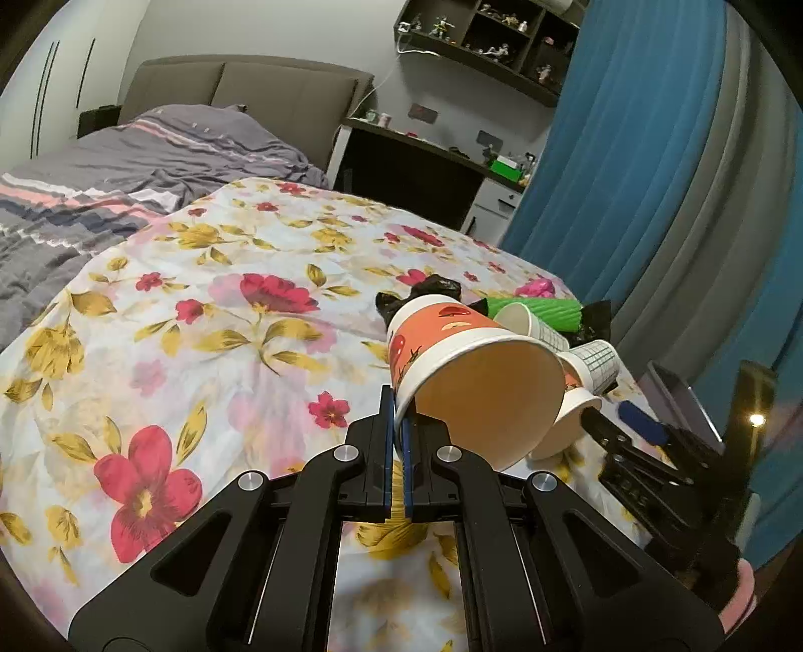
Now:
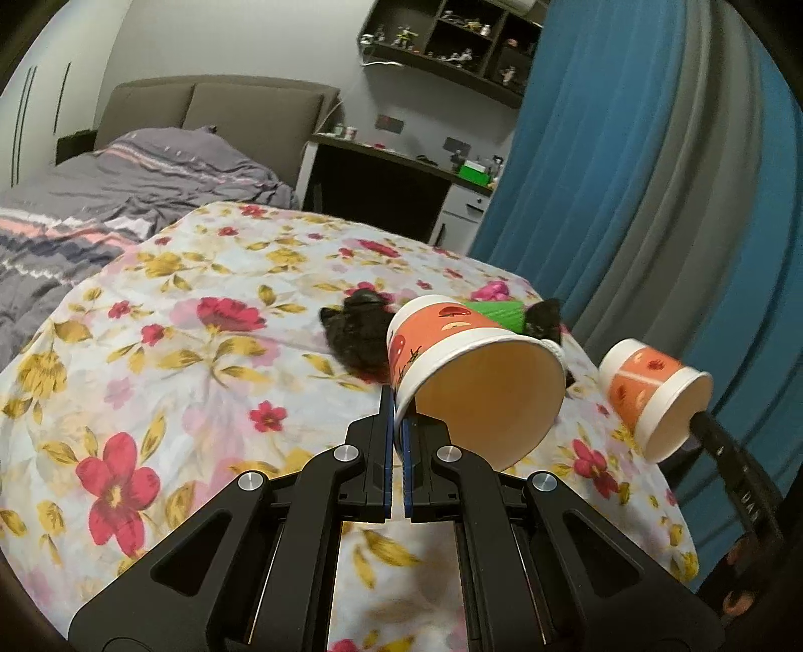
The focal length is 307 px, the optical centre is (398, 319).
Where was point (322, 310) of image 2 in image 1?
[379, 294]
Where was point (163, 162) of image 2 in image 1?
[190, 138]
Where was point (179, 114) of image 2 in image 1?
[208, 92]
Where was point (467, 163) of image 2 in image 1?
[499, 158]
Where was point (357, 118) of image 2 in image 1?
[391, 105]
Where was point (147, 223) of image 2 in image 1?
[174, 197]
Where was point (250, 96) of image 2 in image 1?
[282, 76]
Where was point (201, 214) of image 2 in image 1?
[237, 188]
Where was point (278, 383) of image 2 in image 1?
[337, 372]
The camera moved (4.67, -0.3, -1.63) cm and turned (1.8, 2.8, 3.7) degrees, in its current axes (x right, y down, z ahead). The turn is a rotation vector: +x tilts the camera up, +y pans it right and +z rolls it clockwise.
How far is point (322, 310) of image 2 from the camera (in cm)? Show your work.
Same point in image 1: (379, 294)
Lens distortion: small
With the camera's turn undone = (379, 294) rotated by (-1.8, -2.8, -3.7) degrees = (363, 305)
Shift in x = 363 - 322 = 41 px
Pixels from centre = 363 - 398 = -35 px
Depth = (focal length * move right - pixels from centre * move ahead) / shift = (307 * 4.67 - (-35) * (-1.63)) / 41 = (1433.69 - 57.05) / 41 = 1376.64 / 41 = 33.6 cm
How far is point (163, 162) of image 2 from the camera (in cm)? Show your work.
Same point in image 1: (190, 138)
Lens distortion: too large to triangulate
Depth by eye ~ 102.4 cm
